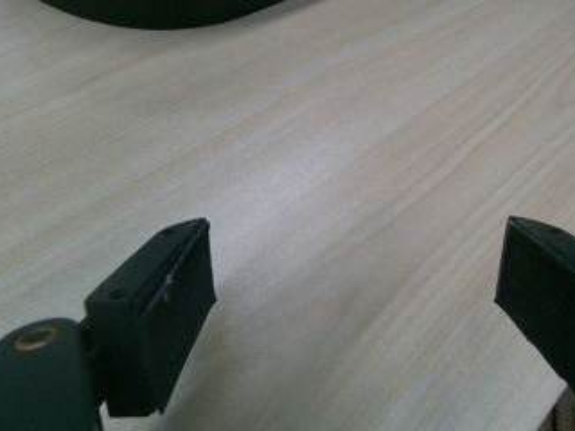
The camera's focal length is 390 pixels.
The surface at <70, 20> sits 0.161 meters from the camera.
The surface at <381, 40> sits 0.179 meters from the camera.
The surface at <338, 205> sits 0.143 meters from the camera.
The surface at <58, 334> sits 0.064 meters from the camera.
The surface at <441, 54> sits 0.180 meters from the camera.
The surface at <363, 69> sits 0.170 meters from the camera.
